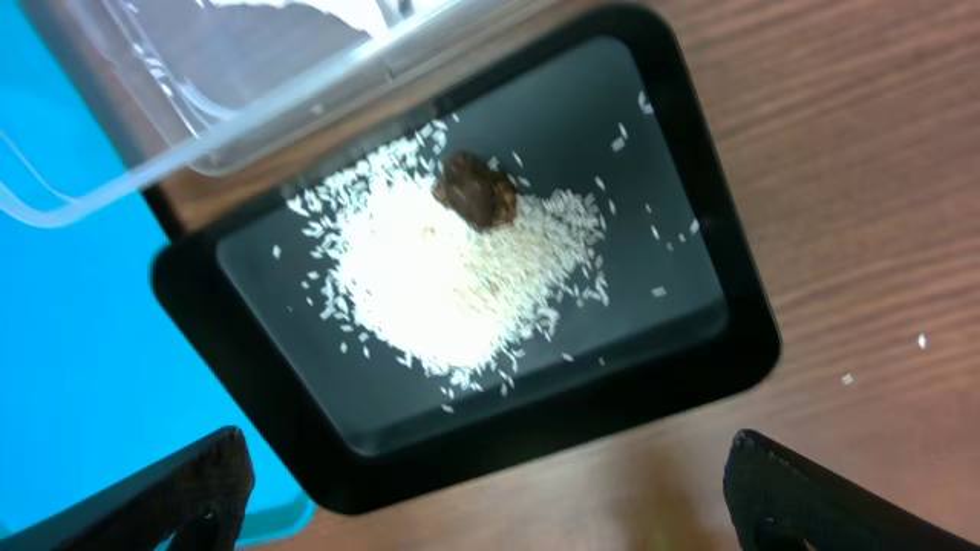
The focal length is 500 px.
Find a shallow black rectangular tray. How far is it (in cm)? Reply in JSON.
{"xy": [345, 412], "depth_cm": 31.8}
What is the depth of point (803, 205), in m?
0.243
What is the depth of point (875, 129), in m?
0.228
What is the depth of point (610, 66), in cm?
22.7
